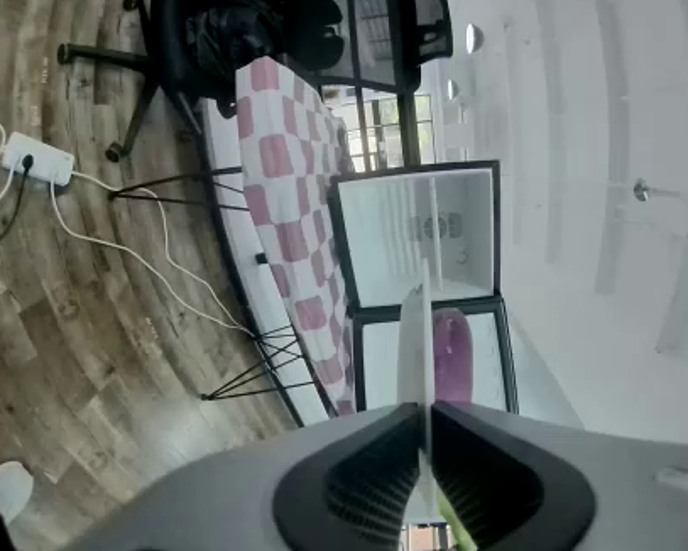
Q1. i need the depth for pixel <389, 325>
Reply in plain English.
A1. Roughly 71.1 cm.

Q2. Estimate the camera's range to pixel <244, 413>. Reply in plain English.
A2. Somewhere near 130.3 cm.

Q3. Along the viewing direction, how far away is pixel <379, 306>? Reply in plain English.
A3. Around 79.7 cm.

